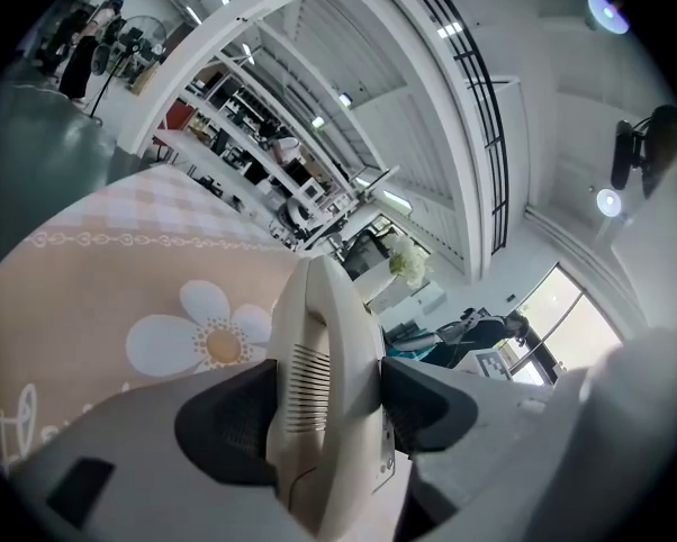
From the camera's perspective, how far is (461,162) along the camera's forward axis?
1543mm

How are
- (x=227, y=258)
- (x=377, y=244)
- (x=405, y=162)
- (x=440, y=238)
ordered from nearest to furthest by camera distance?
(x=227, y=258), (x=377, y=244), (x=405, y=162), (x=440, y=238)

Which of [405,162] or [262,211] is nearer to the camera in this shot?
[262,211]

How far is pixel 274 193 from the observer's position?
2046mm

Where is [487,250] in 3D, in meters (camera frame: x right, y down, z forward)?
(2.643, -0.376, 2.476)

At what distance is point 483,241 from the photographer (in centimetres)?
236.9

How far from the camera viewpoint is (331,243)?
4783mm

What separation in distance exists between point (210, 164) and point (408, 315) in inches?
159.92

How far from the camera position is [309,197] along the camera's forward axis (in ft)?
7.443

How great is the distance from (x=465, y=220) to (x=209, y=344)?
2924 mm

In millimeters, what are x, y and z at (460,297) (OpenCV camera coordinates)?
(2523, 536, 3085)

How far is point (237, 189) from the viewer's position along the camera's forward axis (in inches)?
54.68

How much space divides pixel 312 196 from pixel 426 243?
129.16 inches

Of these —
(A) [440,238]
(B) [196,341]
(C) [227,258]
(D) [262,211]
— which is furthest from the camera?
(A) [440,238]

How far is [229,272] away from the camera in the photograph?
224 mm

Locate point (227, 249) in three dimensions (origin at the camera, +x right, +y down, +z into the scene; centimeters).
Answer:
(-18.4, -3.7, 25.1)

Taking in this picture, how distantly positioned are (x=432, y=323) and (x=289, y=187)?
3466mm

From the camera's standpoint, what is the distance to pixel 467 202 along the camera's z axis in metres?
1.907

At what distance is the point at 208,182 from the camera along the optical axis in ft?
5.882

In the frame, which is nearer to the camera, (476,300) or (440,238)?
(476,300)

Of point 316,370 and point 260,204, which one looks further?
point 260,204

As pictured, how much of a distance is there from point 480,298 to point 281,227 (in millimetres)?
3767

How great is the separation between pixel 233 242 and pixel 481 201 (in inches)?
112.05
